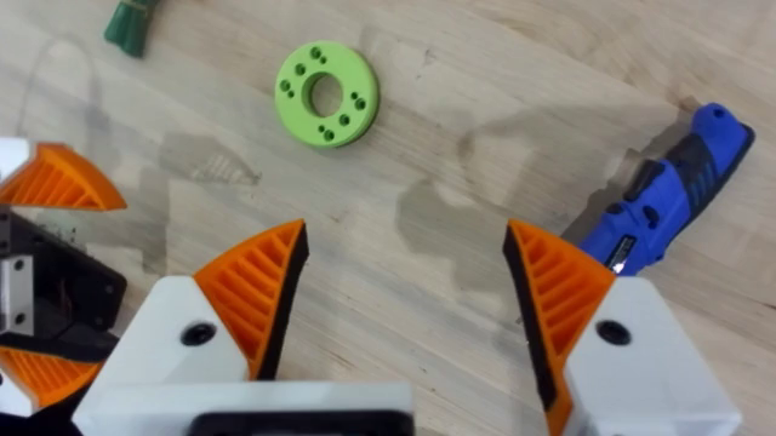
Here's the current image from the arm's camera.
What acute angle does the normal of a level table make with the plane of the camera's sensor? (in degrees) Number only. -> 74
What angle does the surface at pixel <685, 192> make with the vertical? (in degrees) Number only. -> 86
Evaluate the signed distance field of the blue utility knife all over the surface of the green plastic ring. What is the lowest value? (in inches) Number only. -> 7.7
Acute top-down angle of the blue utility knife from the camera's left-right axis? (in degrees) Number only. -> 56
